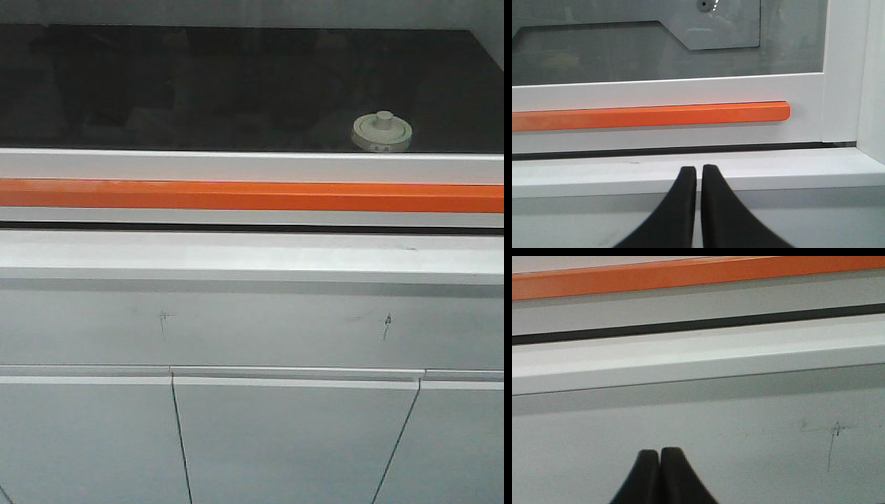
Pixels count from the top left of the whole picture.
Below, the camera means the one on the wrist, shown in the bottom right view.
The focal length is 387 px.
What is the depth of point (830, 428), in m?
0.399
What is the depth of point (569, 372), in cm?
36.0
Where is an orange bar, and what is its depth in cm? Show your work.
Position in the image: (668, 272)
Edges: (667, 261), (669, 287)
Span in pixels = sqrt((669 - 667)^2 + (287 - 261)^2) = 26 px
Actual span: about 2.4 cm
Distance from the camera = focal length * actual span / span in pixels = 387 * 2.4 / 26 = 35.7 cm
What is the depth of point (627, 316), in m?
0.396
